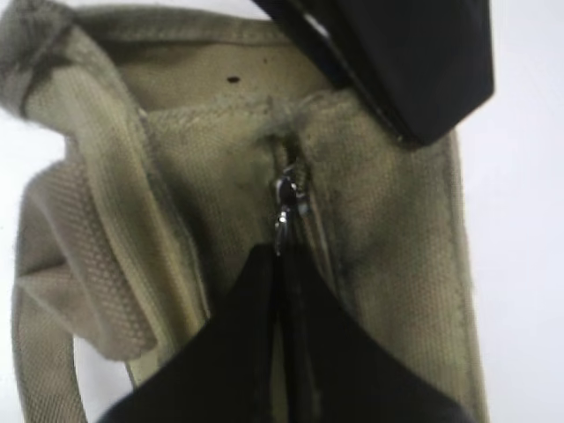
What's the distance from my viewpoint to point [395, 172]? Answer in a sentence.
It's 12.2 cm away.
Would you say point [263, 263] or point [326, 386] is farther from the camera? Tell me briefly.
Point [263, 263].
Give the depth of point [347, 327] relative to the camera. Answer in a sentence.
It's about 8.1 cm away.
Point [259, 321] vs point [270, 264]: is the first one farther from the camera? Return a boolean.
false
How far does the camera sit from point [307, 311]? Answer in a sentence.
Its depth is about 8.6 cm.
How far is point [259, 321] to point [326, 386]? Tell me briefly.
Looks like 2.4 cm.
